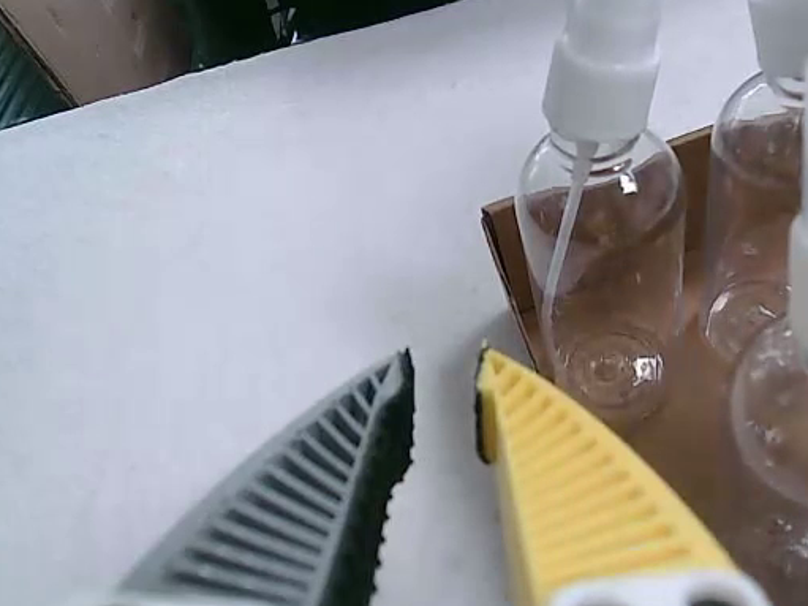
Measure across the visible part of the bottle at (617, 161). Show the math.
True size ≈ 3.5 cm
Edge pixels: (527, 161), (677, 162)
Size in pixels = √((677 - 527)² + (162 - 161)²) = 150 px
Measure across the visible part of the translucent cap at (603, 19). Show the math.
True size ≈ 1.8 cm
Edge pixels: (568, 12), (658, 30)
Size in pixels = √((658 - 568)² + (30 - 12)²) = 92 px
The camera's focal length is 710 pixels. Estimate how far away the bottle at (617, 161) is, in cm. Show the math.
Depth = focal length × true size / size in pixels = 710 × 3.5 / 150 = 16.6 cm
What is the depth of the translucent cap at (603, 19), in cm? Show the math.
Depth = focal length × true size / size in pixels = 710 × 1.8 / 92 = 13.9 cm
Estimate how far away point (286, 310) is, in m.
0.280
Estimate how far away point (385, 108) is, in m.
0.355
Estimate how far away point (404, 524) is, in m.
0.214
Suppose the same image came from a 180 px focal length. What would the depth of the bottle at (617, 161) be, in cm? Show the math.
Depth = focal length × true size / size in pixels = 180 × 3.5 / 150 = 4.2 cm
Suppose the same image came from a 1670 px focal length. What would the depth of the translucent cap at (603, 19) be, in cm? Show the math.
Depth = focal length × true size / size in pixels = 1670 × 1.8 / 92 = 32.7 cm
